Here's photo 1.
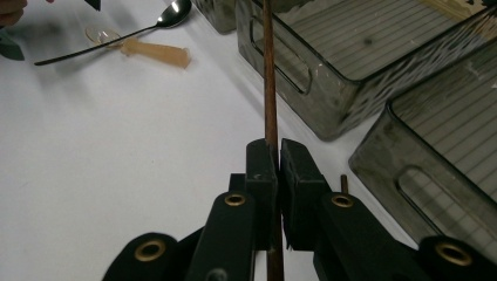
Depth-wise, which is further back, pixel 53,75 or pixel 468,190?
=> Pixel 53,75.
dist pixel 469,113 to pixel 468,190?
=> 149 mm.
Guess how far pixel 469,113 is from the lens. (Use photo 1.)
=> 228 mm.
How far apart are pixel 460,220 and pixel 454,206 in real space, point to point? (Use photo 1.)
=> 9 mm.
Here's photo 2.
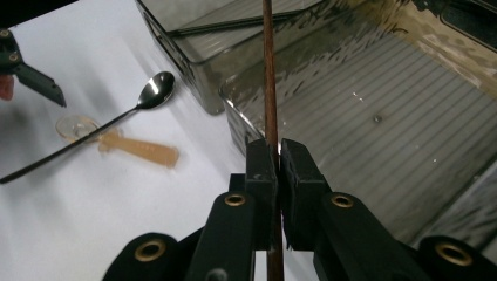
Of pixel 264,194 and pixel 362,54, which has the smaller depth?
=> Pixel 264,194.
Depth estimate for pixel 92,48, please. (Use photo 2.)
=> 331 mm.
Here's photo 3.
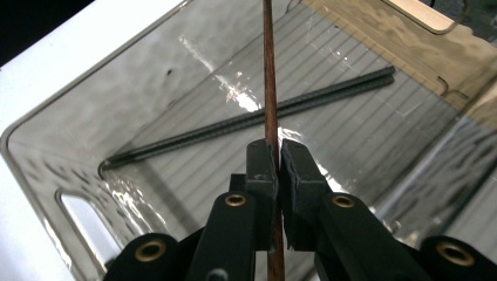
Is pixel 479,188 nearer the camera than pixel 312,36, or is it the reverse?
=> Pixel 479,188.
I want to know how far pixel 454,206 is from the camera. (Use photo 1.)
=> 137 mm.
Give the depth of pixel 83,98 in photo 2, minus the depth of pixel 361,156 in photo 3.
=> 103 mm.
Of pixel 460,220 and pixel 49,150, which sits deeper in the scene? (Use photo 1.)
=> Pixel 49,150.
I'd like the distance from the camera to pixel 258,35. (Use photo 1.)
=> 228 mm.
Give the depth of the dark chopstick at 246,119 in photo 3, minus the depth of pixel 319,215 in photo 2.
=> 133 mm.
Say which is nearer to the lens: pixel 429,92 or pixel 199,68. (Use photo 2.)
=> Pixel 199,68.
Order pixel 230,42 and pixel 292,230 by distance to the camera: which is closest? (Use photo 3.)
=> Pixel 292,230.
